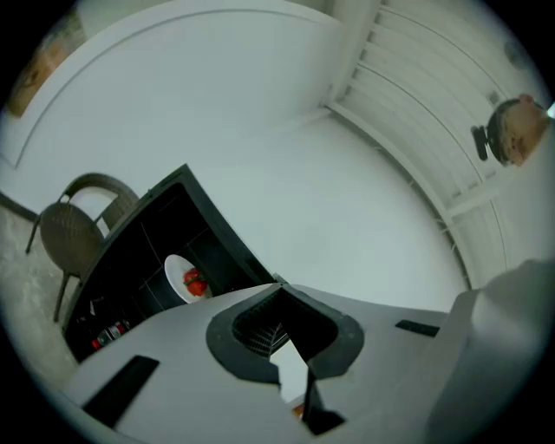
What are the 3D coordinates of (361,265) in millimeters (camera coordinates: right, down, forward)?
(593, 318, 834)

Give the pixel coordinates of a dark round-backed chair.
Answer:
(74, 234)

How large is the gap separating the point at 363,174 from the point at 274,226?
1.008 metres

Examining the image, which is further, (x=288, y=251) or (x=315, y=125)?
(x=315, y=125)

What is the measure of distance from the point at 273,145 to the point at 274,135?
4.63 inches

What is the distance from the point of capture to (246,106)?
2.501 feet

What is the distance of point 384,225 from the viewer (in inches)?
37.63

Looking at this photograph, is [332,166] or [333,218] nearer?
[333,218]

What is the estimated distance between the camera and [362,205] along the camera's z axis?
98.8 cm

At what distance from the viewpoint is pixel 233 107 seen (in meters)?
0.711

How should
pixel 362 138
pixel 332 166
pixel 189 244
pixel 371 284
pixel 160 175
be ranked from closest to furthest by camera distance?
1. pixel 189 244
2. pixel 160 175
3. pixel 371 284
4. pixel 332 166
5. pixel 362 138

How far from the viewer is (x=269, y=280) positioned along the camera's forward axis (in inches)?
9.40

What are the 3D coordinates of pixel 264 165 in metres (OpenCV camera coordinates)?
(-0.114, -0.446, 0.972)

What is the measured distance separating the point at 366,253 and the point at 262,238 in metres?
0.775

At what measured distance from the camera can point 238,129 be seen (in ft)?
2.918

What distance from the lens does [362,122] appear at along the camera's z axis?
1.137 metres

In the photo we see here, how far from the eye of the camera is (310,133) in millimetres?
1162

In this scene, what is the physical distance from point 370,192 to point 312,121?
0.988 metres
